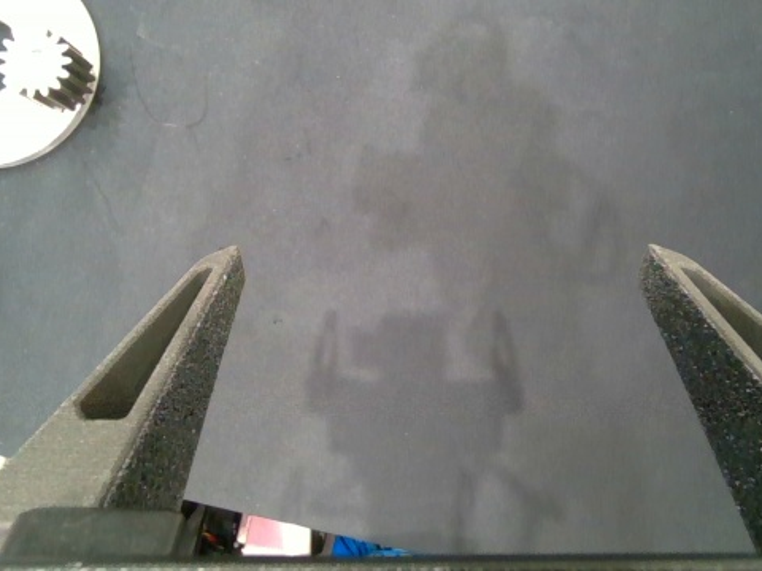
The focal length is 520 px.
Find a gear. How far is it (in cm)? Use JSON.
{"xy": [46, 70], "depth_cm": 29.5}
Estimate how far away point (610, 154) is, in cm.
33.0
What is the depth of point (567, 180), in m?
0.329
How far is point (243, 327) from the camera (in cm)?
32.6
